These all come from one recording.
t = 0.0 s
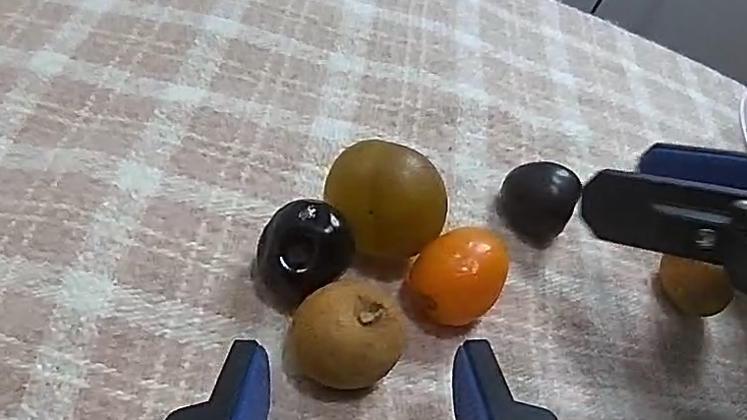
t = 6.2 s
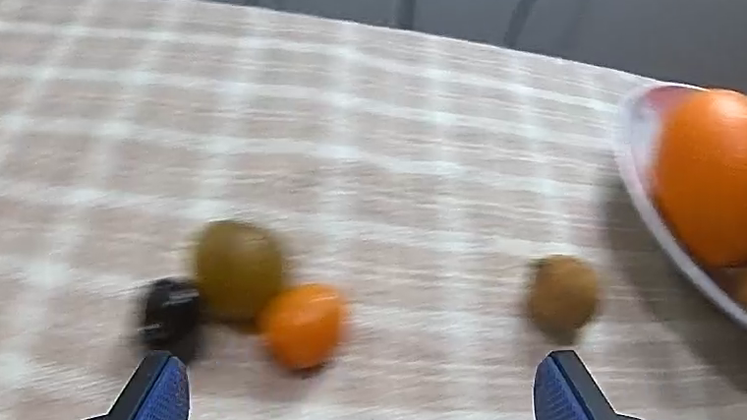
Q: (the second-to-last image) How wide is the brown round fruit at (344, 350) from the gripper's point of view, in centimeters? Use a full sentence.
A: Side to side, the width of the brown round fruit at (344, 350) is about 3 cm.
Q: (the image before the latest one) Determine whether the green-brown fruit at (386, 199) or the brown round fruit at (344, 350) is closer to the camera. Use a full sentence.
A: Weighing the green-brown fruit at (386, 199) against the brown round fruit at (344, 350) for camera distance, the nearer is the brown round fruit.
